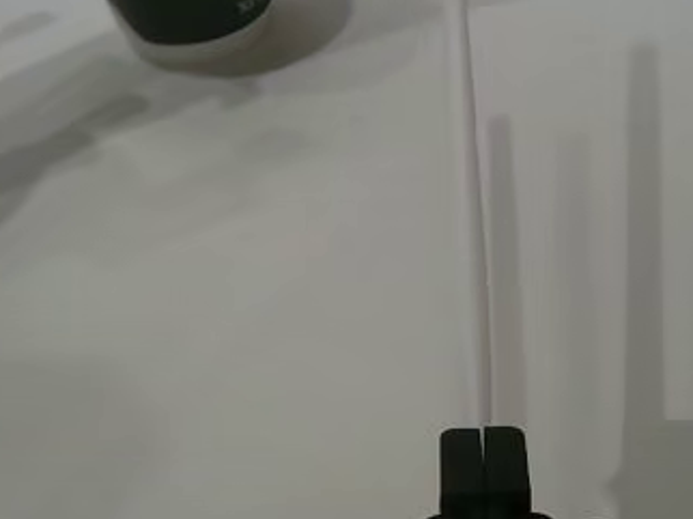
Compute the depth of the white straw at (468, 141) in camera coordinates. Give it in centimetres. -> 29.3 centimetres
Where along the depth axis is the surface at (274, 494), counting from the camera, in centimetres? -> 22.0 centimetres
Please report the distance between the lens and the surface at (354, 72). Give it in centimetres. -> 33.5 centimetres
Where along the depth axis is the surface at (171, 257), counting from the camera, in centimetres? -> 28.0 centimetres
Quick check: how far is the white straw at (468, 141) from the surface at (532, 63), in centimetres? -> 5.9 centimetres
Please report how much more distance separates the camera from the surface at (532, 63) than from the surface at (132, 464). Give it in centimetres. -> 9.8 centimetres
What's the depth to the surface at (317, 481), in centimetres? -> 22.1 centimetres
